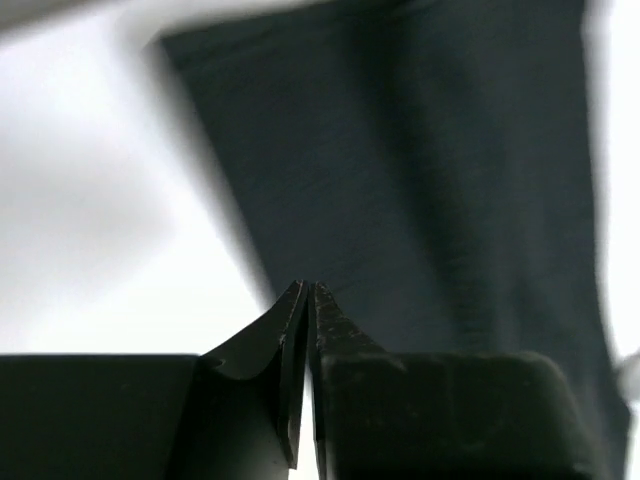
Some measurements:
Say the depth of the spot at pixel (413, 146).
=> 27.0 cm
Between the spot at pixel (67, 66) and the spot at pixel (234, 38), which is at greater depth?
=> the spot at pixel (234, 38)
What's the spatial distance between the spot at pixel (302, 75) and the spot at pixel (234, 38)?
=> 4.3 cm
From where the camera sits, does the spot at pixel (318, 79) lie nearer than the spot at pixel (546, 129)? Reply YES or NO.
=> YES
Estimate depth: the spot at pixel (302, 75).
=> 23.1 cm
